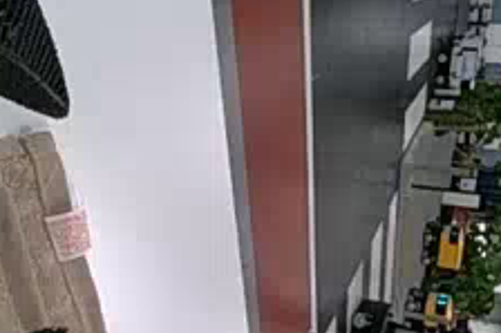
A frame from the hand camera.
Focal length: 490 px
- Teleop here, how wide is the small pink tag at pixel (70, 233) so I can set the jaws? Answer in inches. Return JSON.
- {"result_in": 0.7}
